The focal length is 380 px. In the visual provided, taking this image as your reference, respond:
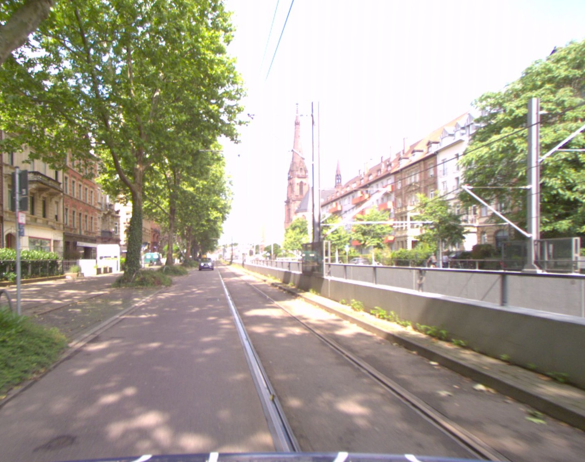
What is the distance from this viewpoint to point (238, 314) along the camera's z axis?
34.5 ft

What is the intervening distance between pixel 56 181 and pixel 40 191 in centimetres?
196

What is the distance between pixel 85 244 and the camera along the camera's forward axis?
41.7m

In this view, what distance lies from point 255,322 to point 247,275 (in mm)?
23736

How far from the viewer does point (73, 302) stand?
12.0 metres

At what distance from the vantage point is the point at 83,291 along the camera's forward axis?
15471mm

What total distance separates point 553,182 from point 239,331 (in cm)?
2633

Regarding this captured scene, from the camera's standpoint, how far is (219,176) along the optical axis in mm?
57369

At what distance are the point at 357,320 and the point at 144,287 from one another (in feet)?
41.3

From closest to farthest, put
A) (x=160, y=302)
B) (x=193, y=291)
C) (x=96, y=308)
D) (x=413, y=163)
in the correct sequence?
1. (x=96, y=308)
2. (x=160, y=302)
3. (x=193, y=291)
4. (x=413, y=163)

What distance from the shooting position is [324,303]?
12.2 m

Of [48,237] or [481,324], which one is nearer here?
[481,324]

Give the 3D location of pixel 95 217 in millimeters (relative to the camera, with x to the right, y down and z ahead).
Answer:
(-26898, -2041, 47879)

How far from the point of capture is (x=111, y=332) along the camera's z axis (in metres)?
7.90

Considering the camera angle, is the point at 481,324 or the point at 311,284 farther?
the point at 311,284

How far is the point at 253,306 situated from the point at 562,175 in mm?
24298

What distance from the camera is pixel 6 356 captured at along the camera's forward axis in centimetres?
425

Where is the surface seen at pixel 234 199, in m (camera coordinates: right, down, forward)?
(-10.60, -5.37, 65.76)

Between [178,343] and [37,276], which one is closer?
[178,343]

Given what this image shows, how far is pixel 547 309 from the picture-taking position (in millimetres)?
15130

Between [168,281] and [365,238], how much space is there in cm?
3724

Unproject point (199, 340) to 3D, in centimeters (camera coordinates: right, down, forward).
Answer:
(-188, 218, 726)

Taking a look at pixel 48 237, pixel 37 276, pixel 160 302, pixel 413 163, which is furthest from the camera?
pixel 413 163
